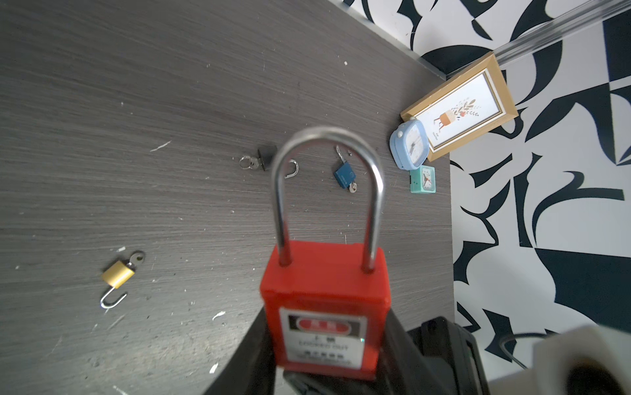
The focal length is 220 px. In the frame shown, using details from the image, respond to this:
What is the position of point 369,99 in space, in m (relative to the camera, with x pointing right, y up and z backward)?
(0.100, 0.183, -0.483)

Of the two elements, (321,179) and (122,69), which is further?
(321,179)

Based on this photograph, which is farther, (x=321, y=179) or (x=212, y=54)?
(x=321, y=179)

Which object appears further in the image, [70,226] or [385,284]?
[70,226]

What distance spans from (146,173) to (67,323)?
15.4cm

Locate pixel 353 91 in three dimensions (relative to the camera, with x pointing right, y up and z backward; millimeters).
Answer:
(61, 188, -459)

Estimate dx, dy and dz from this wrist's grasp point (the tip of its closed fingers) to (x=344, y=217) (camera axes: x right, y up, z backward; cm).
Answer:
(4.0, 0.1, -32.3)

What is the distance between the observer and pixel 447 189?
2.046 ft

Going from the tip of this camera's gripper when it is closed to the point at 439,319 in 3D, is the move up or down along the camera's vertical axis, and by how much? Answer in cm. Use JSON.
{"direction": "down", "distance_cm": 2.6}

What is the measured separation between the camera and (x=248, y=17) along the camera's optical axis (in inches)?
13.72

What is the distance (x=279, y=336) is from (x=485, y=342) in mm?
752

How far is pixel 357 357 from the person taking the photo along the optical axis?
0.08m

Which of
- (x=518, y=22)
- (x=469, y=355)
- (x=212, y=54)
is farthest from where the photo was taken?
(x=518, y=22)

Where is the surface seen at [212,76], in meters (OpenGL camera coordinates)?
(-0.158, 0.149, -0.312)

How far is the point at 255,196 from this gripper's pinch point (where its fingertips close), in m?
0.26

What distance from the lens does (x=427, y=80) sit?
61.8 centimetres

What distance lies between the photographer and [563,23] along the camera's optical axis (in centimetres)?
50.5

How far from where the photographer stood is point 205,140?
301 mm

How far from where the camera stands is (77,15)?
0.24 metres

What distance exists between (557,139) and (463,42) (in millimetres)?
318

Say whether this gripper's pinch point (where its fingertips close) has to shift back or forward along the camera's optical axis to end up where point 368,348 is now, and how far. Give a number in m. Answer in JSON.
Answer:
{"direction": "back", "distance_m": 0.020}

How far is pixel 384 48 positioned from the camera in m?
0.53

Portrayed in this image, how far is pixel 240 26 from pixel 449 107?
17.51 inches

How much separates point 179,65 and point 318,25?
264 mm

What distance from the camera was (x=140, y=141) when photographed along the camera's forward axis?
262mm

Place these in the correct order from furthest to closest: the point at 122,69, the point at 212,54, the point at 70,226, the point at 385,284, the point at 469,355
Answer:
the point at 212,54, the point at 122,69, the point at 70,226, the point at 469,355, the point at 385,284

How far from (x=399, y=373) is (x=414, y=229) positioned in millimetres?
507
